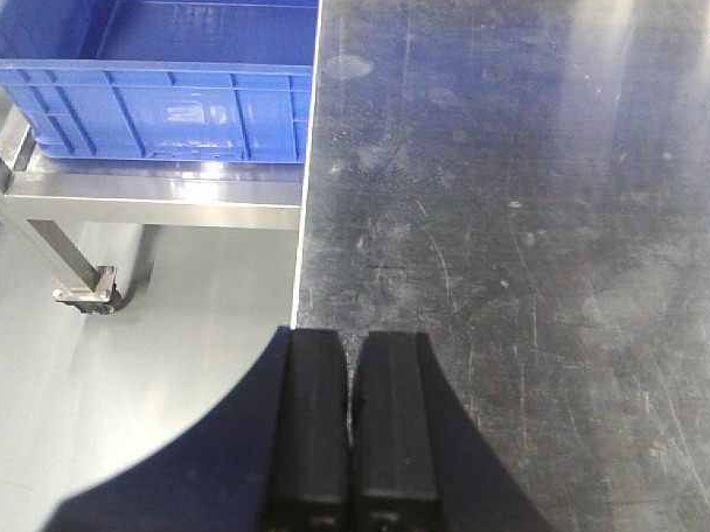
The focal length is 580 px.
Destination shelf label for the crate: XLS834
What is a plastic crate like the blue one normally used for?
Storing and carrying things
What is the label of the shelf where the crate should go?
The crate should go to the shelf labelled XLS834.
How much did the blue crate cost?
The photo can't show what the crate cost.
How far does the camera sit from the blue crate @ (153, 71)? No need to be exact. Reply in plain English.
About 24 in from the camera.
If you measured straight from the blue crate @ (153, 71) to pixel (158, 407) with a ruler, what would you get? No need to be exact. Reply in plain English.
Somewhere around 25 in.
Let me know whether pixel (363, 77) is farther from the camera than 8 in.
Yes.
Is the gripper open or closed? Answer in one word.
Closed
